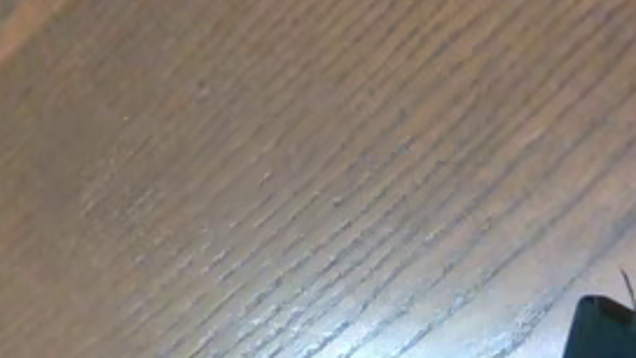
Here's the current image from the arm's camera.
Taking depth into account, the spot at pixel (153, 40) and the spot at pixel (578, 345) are 0.17 m apart.
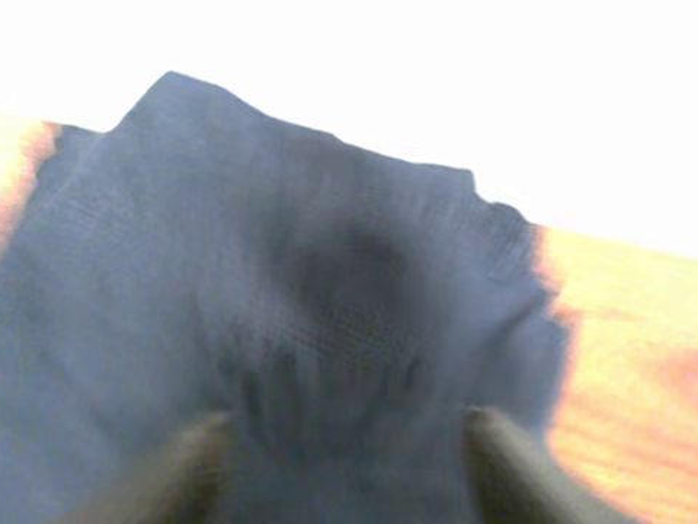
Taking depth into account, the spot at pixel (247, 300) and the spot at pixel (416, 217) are 0.10 m apart.
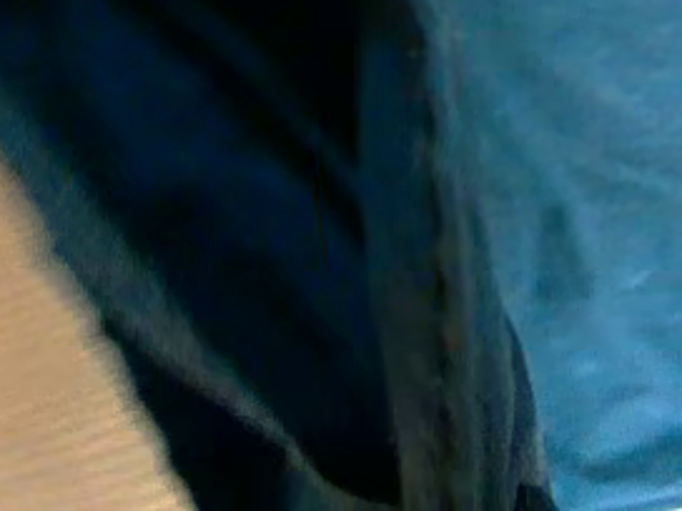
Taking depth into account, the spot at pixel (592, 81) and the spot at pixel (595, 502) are 0.16 m apart.
